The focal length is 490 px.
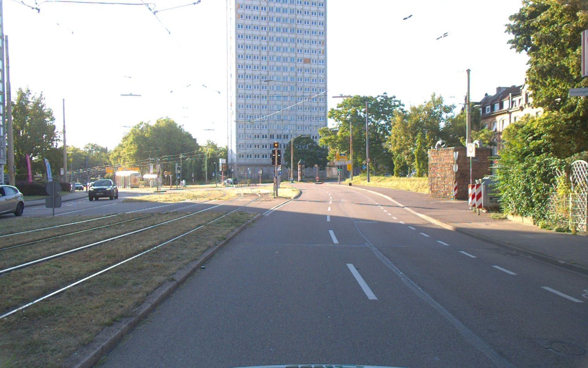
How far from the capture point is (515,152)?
64.6 feet

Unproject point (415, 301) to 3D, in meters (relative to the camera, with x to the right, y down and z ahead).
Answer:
(1.59, 1.56, 6.73)

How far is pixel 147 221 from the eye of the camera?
715 inches

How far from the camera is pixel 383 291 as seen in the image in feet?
23.8

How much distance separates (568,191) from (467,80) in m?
27.9

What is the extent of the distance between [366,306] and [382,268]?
282 cm

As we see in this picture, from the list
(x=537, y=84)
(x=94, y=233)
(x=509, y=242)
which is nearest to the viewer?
(x=509, y=242)

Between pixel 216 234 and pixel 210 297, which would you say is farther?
pixel 216 234

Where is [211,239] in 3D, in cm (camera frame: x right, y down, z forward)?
(-217, 138, 1231)

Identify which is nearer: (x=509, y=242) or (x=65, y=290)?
(x=65, y=290)

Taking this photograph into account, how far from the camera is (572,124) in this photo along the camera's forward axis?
20158mm

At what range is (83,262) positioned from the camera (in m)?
8.67

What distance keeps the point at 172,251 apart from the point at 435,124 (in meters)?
64.3

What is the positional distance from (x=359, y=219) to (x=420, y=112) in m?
57.9

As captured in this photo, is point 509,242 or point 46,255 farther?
point 509,242

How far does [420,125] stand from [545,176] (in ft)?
179

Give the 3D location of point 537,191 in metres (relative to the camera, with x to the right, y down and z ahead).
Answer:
(7.96, 0.34, 16.53)

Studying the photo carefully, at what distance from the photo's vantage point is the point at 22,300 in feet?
19.3

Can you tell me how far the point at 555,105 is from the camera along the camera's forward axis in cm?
2054

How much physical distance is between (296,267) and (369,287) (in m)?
1.97

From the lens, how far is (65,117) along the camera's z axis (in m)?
65.3

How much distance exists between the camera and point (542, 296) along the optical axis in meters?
7.09

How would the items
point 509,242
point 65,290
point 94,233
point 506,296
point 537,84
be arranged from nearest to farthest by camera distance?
point 65,290
point 506,296
point 509,242
point 94,233
point 537,84
